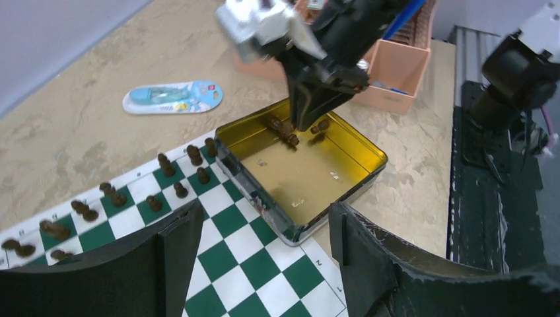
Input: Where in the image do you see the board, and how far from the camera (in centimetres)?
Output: <244, 264>, 34.2 centimetres
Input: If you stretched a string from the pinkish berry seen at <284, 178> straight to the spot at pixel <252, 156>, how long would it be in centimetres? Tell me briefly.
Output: This image doesn't seem to have a pinkish berry in it.
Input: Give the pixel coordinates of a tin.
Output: <304, 179>
